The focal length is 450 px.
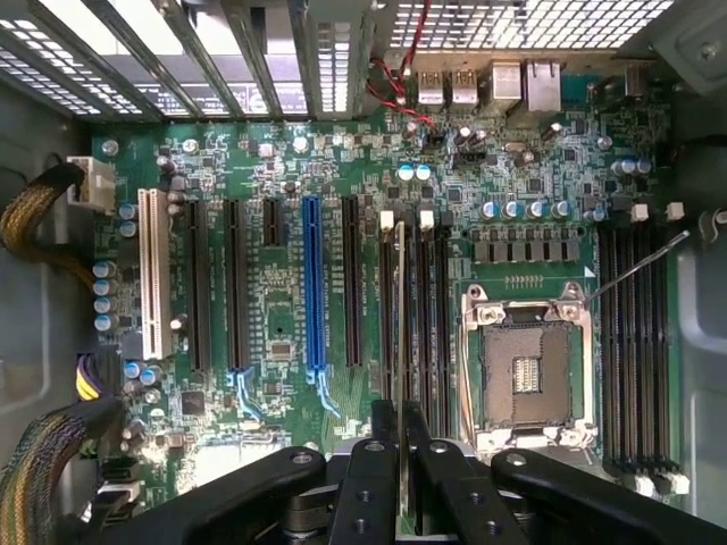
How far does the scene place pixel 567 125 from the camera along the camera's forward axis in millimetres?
250

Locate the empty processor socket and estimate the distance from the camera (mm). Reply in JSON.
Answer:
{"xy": [521, 375], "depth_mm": 247}

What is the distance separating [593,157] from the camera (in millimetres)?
251

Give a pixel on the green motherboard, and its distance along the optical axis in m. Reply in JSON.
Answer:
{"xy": [272, 342], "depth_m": 0.241}

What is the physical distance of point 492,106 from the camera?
22.9 centimetres

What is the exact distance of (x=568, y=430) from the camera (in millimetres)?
247

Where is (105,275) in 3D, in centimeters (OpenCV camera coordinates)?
(-13.2, -0.1, 22.6)

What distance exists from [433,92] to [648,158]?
0.13 meters

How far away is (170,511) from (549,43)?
23.0 centimetres

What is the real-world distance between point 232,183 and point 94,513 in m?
0.18

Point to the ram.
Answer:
(399,330)

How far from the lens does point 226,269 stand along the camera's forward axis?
0.763 ft

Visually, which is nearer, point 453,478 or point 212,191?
point 453,478

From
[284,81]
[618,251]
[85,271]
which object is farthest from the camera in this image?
[618,251]

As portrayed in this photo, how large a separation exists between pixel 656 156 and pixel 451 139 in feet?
0.39

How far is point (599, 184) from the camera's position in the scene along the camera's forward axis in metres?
0.25

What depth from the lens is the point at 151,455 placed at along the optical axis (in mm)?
237

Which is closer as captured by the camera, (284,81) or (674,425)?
(284,81)

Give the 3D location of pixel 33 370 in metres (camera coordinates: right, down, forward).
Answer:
(-0.147, 0.042, 0.197)

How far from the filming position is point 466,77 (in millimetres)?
228
